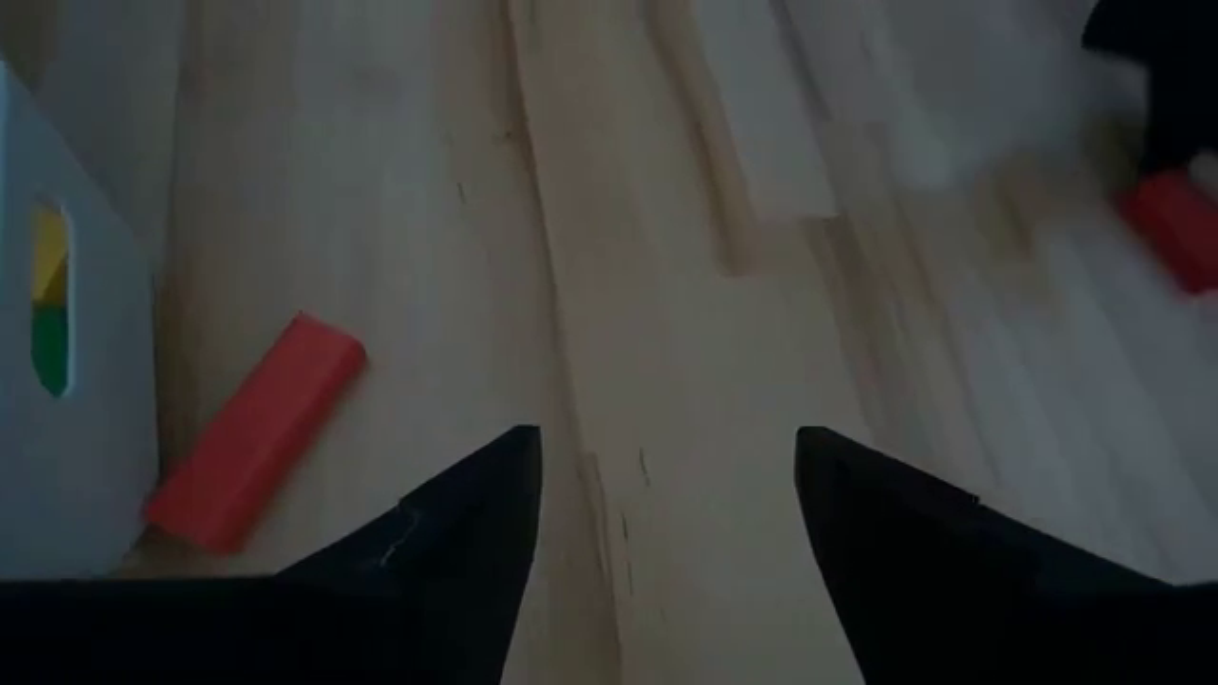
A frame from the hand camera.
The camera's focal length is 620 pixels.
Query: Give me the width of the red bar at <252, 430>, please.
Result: 2.8cm.
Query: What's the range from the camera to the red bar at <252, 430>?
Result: 19.2cm.
